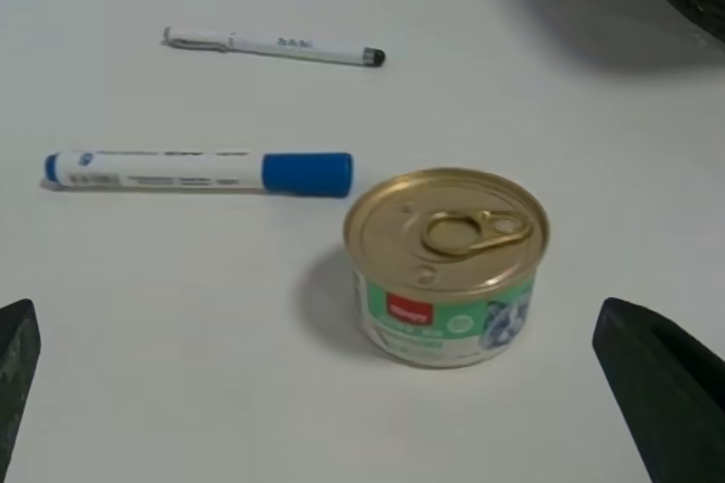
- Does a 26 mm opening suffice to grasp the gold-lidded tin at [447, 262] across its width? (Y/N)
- N
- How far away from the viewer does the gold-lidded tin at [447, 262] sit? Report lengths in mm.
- approx. 240 mm
